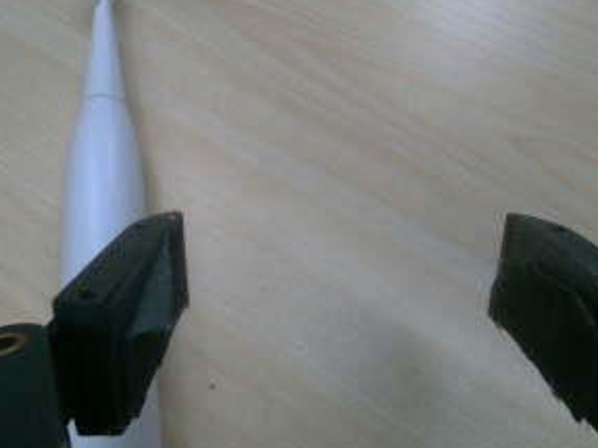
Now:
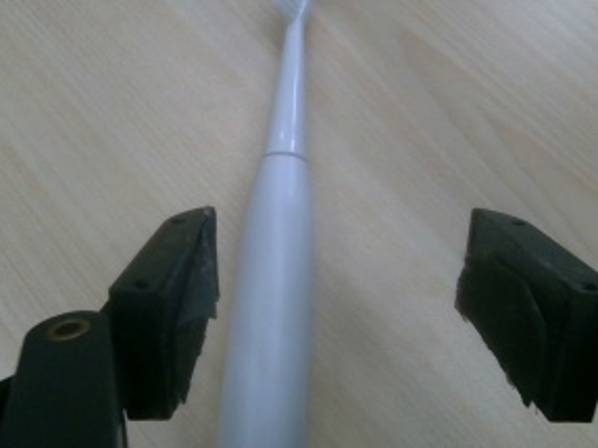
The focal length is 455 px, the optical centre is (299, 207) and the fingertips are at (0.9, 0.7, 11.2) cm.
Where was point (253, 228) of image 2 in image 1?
[75, 164]
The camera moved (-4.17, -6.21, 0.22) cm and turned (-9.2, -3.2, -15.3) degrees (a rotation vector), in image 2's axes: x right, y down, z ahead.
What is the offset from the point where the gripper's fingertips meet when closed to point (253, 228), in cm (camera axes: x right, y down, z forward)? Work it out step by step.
Same point in image 1: (75, 164)
Lens distortion: small
With the camera's turn undone = (75, 164) rotated by (9.2, 3.2, 15.3) degrees = (127, 35)
Parallax in y = 35 − 228 = -193 px
Pixels from centre = 35 − 207 = -172 px
Depth = (focal length × move down − pixels from centre × move ahead) ÷ parallax = (455 × (-6.21) − (-172) × 0.22) ÷ (-193) = (-2825.55 − (-37.84)) ÷ (-193) = -2787.71 ÷ (-193) = 14.4 cm
Right of the camera = (x − centre x) × depth ÷ focal length = (253 − 299) × 14.4 ÷ 455 = -1.5 cm
Down from the camera = (y − centre y) × depth ÷ focal length = (228 − 207) × 14.4 ÷ 455 = 0.7 cm
Offset = (right, down, depth) − fingertips = (-1.5, 0.7, 14.4) − (0.9, 0.7, 11.2) = (-2.4, 0.0, 3.2) cm
Would closing now pinch that exact spot? no
